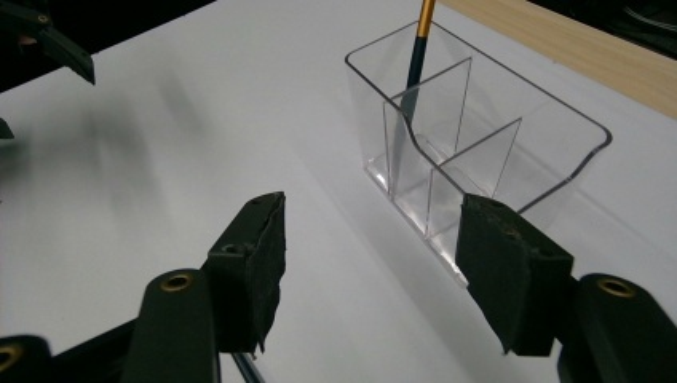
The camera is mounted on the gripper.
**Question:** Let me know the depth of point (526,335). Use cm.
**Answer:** 7.3 centimetres, roughly.

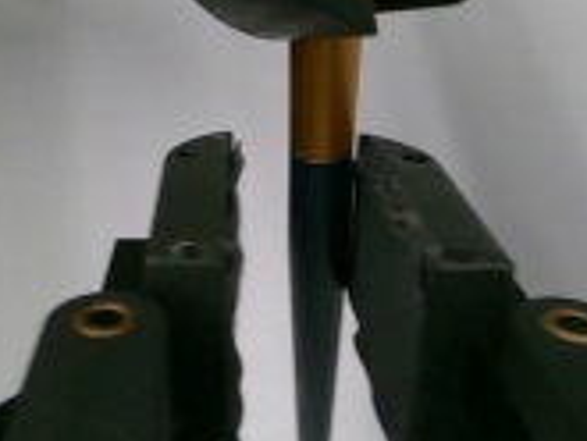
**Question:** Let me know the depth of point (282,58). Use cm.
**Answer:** 28.1 centimetres, roughly.

